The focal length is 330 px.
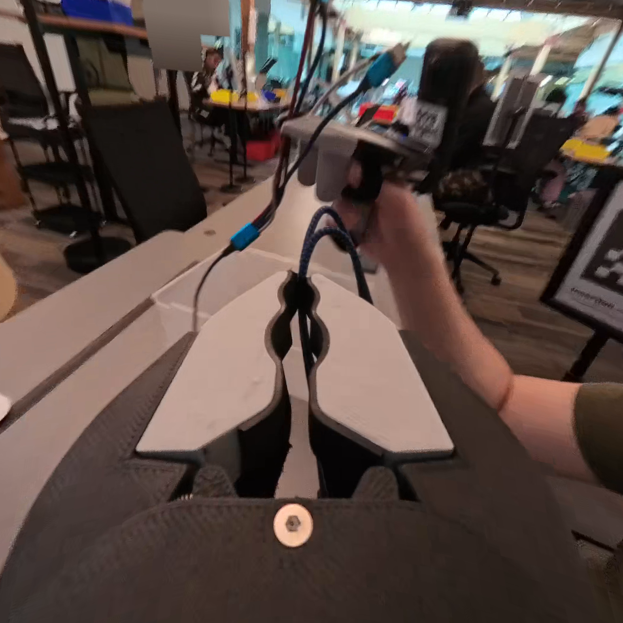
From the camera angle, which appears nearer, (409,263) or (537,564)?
(537,564)

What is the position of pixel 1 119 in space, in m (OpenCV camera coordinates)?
(-1.842, -1.149, 1.841)

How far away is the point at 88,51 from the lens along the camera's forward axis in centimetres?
308.7

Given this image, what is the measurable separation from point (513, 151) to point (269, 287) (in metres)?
2.235

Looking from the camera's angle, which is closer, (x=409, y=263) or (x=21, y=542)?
(x=21, y=542)

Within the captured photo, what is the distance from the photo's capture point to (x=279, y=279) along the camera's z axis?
0.117 meters

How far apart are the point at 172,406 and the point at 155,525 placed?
2.6cm

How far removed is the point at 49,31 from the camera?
1766mm

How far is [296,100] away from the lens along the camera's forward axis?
274 mm

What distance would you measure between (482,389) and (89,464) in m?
0.389

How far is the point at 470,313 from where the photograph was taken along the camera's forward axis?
2022 millimetres

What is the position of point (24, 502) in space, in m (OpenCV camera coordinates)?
(-0.284, 0.187, 0.325)

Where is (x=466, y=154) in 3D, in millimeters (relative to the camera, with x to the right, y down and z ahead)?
(856, -873, 1778)

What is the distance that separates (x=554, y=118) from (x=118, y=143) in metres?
2.108

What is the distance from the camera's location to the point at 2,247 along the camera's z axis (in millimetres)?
1992

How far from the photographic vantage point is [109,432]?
6.8cm

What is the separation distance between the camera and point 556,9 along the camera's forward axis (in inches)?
175.19

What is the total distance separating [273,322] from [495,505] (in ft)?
0.215

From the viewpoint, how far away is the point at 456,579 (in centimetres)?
4.7

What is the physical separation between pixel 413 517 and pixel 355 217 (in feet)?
0.886
